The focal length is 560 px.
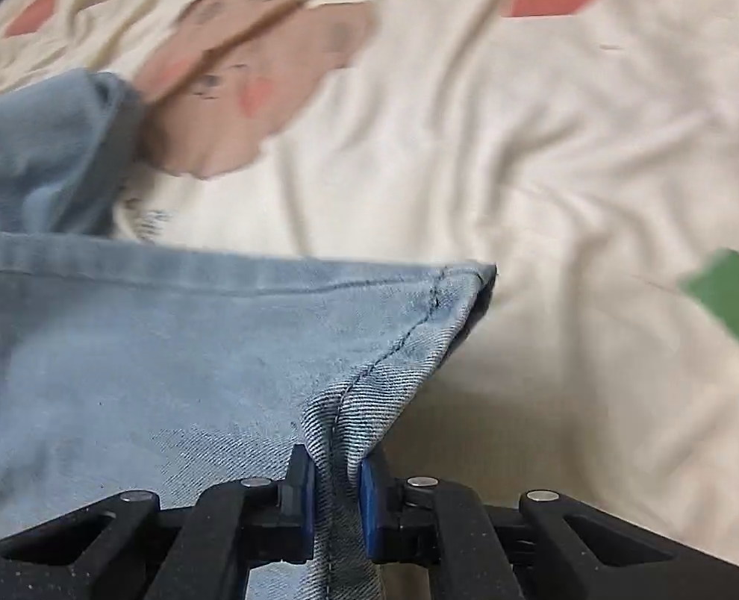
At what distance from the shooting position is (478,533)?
0.080 metres

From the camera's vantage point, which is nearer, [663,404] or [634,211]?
[663,404]

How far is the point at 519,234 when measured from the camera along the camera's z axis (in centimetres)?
27.3

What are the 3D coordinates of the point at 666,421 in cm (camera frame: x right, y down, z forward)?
(13.0, 5.1, 21.4)

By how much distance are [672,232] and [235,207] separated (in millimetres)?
253

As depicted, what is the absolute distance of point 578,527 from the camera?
8.4cm

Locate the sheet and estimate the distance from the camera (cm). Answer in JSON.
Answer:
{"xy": [569, 192], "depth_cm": 27.4}

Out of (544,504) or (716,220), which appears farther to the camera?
(716,220)

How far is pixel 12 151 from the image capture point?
38.4cm

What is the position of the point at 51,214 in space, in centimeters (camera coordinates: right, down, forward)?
(-22.6, -6.4, 34.9)

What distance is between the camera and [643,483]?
20.7cm

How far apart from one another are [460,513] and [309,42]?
379mm

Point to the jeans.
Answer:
[107,358]

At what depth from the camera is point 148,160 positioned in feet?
1.263

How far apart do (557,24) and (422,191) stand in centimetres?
15.8

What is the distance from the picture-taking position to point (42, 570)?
59 mm

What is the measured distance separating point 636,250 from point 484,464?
0.126 meters

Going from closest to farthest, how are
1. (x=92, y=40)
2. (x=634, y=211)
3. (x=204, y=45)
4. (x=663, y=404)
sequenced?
1. (x=663, y=404)
2. (x=634, y=211)
3. (x=204, y=45)
4. (x=92, y=40)

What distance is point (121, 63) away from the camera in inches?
18.12
